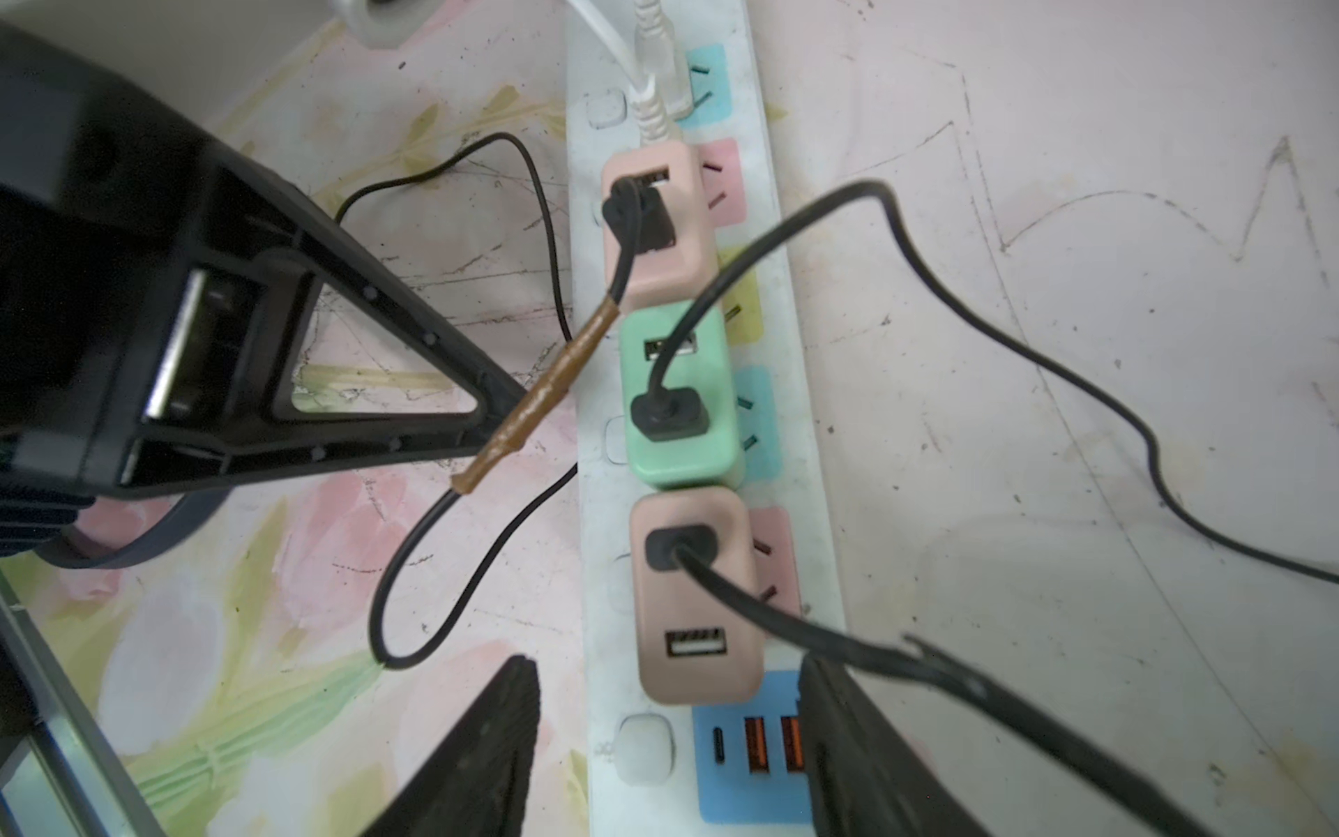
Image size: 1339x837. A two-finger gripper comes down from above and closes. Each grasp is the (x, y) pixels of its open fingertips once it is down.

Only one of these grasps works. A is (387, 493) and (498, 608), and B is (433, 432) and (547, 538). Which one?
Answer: A

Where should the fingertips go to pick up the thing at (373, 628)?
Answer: [[393, 538], [441, 614]]

